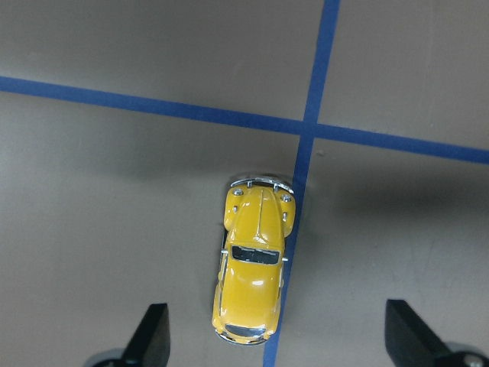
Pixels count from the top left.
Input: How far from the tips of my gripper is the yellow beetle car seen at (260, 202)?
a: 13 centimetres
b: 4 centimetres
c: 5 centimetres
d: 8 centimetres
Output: d
